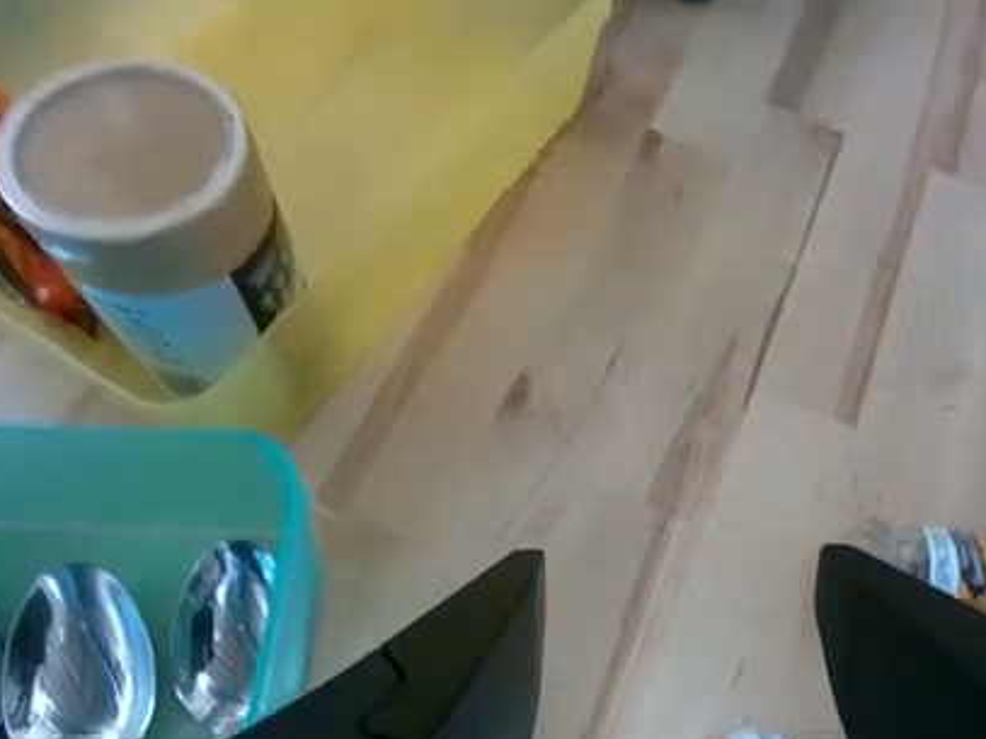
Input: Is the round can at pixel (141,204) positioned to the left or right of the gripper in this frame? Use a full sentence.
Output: To bring the tool in line with the round can at pixel (141,204), nudge it left.
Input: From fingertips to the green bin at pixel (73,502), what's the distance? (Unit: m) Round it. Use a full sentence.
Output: The green bin at pixel (73,502) sits 0.23 m from the gripper's fingertips.
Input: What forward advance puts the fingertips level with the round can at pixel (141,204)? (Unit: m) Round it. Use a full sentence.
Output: The fingertips would draw level with the round can at pixel (141,204) after a forward move of 0.10 m.
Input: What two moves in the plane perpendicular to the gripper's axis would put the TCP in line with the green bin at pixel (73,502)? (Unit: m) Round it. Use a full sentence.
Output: In the end effector's frame, pointing the fingers straight at the green bin at pixel (73,502) calls for a shift of 0.18 m left and 0.05 m down.
